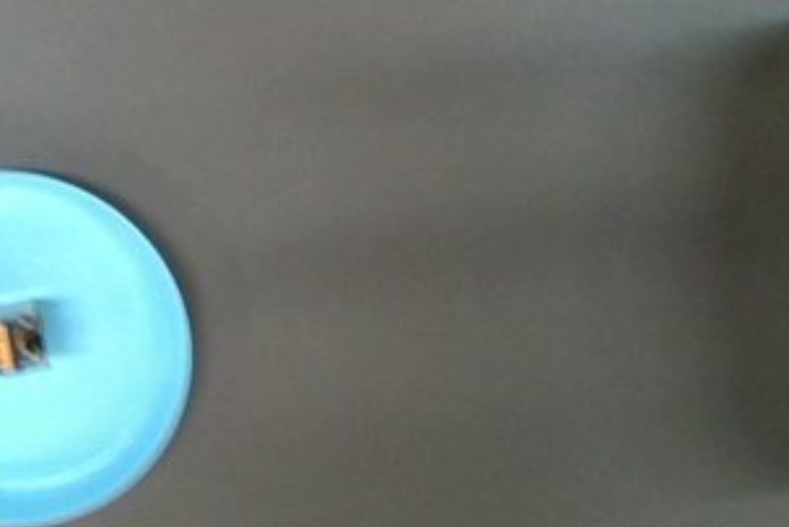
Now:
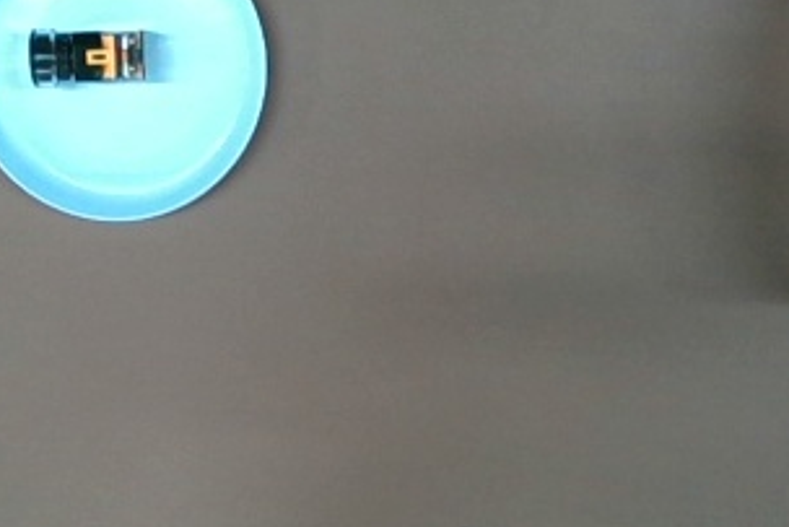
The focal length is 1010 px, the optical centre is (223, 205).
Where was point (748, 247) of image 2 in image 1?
[740, 435]
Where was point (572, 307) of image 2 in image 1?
out of view
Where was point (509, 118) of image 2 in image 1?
[466, 336]
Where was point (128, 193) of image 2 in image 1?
[45, 485]
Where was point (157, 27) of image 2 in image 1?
[54, 292]
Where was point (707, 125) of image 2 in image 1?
[678, 313]
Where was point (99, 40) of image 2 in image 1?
out of view
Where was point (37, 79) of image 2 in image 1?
out of view
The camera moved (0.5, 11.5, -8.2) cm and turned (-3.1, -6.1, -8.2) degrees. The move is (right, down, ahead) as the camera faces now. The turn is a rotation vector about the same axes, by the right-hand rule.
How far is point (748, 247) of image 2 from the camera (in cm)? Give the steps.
Match in image 1: (740, 435)
Lens distortion: small
Without the rotation = (740, 435) rotated by (3.1, 6.1, 8.2) degrees = (838, 473)
Parallax in y = 473 - 247 = 226 px
Pixels from centre = 473 - 205 = 268 px
Depth = (focal length * move down - pixels from centre * move ahead) / parallax = (1010 * 11.5 - 268 * (-8.2)) / 226 = (11615 - (-2197.6)) / 226 = 13812.6 / 226 = 61.1 cm
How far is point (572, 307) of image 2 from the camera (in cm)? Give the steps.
Match in image 1: out of view, so can't triangulate
Depth ≈ 62.0 cm
